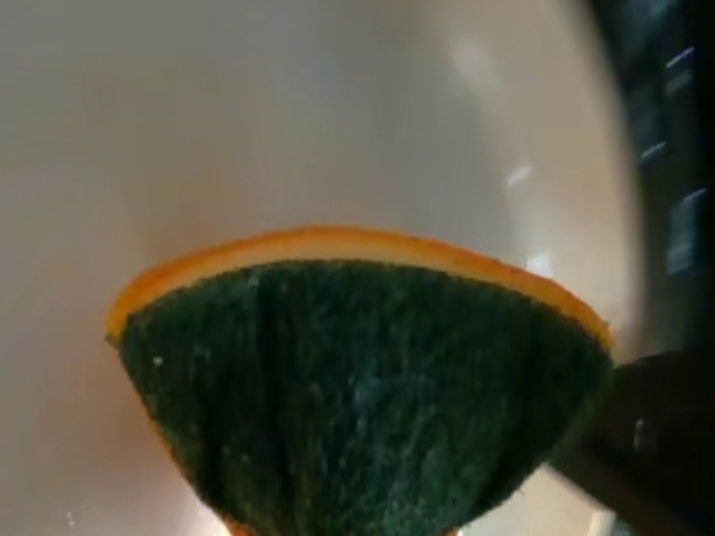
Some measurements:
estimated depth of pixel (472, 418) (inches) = 3
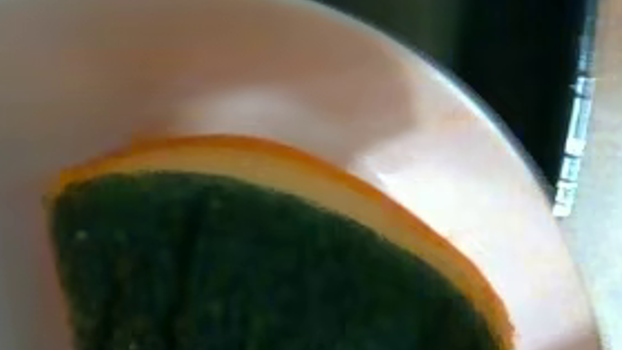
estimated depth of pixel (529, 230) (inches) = 5
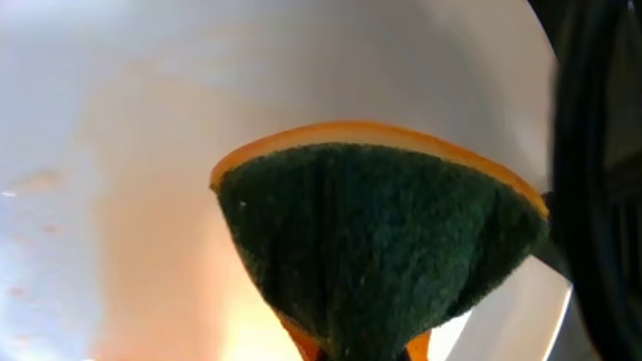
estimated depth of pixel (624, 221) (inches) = 5
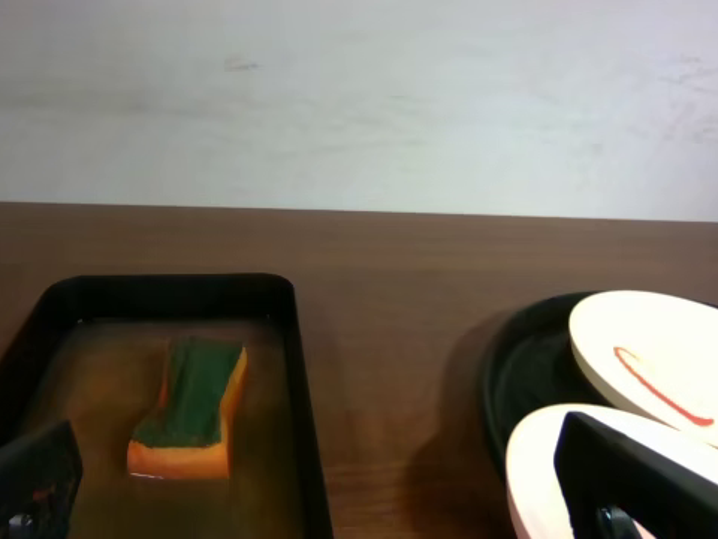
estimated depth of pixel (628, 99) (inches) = 24
